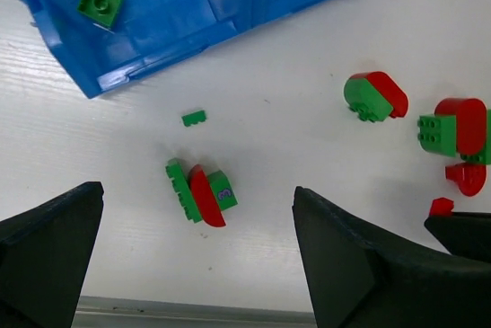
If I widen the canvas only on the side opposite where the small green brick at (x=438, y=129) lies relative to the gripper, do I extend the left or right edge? Left
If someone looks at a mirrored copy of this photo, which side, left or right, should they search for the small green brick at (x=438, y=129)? Left
